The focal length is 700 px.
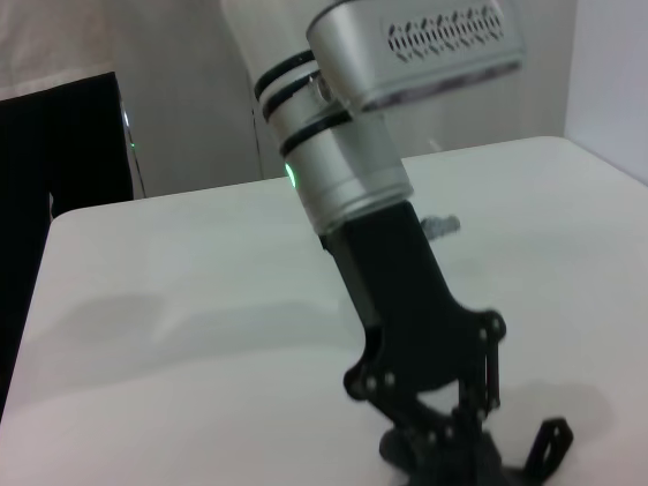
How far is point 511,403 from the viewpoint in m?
0.443

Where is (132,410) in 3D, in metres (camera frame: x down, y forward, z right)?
(0.110, 0.464, -0.126)

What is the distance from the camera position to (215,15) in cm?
195.6

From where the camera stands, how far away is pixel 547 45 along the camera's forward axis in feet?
3.918

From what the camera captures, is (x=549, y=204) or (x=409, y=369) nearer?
(x=409, y=369)

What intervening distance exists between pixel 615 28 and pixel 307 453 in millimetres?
529

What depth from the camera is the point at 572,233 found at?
24.61 inches

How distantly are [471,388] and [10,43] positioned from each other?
1.220m

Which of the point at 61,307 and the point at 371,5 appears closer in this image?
the point at 371,5

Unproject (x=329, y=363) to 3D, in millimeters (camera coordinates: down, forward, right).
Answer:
(85, 494, 4)

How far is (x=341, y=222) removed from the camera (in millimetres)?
320

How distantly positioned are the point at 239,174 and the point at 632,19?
63.22 inches

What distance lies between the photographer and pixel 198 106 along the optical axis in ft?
6.752

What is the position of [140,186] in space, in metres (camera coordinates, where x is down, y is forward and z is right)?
(-0.170, 2.136, -0.554)

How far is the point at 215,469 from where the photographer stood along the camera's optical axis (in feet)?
1.358

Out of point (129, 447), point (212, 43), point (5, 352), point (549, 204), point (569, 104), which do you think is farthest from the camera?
point (212, 43)

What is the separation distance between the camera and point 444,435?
0.322m

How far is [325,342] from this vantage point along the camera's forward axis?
1.688 feet

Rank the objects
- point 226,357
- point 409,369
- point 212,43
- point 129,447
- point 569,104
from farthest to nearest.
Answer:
point 212,43 > point 569,104 > point 226,357 > point 129,447 > point 409,369

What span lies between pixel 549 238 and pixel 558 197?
82 millimetres

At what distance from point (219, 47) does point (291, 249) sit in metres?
1.486

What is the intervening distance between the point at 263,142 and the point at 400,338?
6.133ft

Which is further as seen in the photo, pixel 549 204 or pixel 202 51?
pixel 202 51
